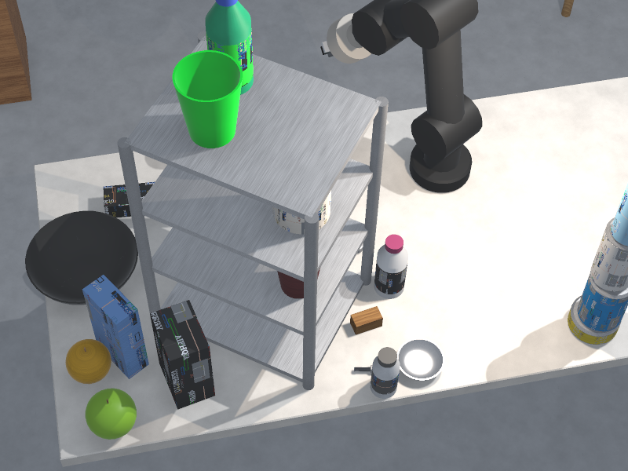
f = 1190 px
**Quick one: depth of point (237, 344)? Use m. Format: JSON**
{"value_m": 1.97}

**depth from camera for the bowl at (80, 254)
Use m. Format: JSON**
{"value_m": 2.08}

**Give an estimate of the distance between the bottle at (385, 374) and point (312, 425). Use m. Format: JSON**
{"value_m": 1.01}

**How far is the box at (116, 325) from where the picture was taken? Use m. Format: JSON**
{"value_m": 1.80}

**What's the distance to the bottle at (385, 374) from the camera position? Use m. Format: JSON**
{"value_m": 1.87}

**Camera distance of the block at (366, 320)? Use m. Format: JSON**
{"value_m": 1.98}

